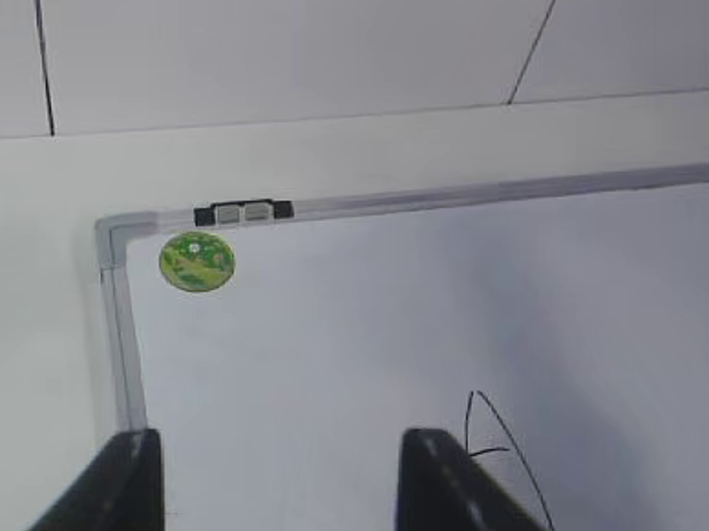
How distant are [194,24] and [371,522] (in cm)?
36.2

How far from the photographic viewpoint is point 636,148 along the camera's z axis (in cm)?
79.6

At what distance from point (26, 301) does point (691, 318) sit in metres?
0.474

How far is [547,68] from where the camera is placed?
0.776m

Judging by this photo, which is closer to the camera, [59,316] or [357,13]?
[59,316]

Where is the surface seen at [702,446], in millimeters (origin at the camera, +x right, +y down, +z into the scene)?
(226, 118, 619)

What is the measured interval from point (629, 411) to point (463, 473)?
553mm

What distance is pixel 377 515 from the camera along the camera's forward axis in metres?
0.547

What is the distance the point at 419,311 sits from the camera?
64.3 cm

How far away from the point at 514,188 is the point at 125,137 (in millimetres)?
313

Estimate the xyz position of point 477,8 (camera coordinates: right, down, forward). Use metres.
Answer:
(0.093, -0.196, 0.698)

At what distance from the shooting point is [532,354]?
63.8 cm

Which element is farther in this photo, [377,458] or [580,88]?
[580,88]

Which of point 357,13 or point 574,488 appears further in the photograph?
point 357,13

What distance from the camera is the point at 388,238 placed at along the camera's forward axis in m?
0.677

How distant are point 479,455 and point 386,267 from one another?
152 millimetres

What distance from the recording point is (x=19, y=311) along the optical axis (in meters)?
0.593

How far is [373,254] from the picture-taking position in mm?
666

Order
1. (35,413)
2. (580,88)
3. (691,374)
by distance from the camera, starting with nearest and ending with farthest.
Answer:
1. (35,413)
2. (691,374)
3. (580,88)

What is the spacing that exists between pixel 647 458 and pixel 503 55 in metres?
0.335

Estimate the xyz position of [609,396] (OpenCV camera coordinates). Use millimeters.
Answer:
(170, 88, 629)

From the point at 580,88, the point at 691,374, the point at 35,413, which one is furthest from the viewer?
the point at 580,88

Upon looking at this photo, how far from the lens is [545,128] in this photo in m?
0.793
